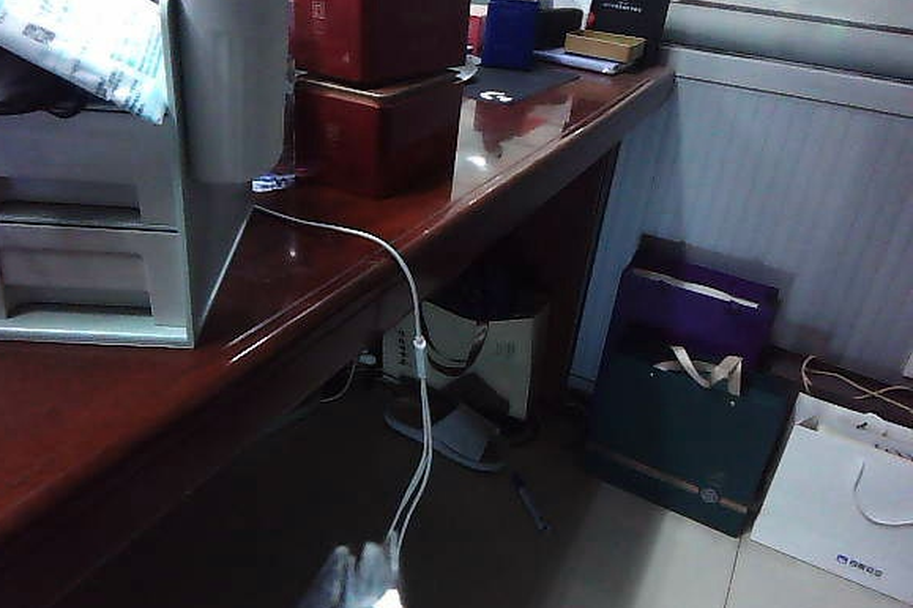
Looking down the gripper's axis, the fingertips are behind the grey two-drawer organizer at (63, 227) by 26.7 centimeters.
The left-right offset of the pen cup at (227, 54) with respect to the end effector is 8.6 centimeters left.
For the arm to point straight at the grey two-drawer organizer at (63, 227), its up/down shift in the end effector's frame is 8.6 centimeters down.
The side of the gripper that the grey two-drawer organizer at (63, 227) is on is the left.
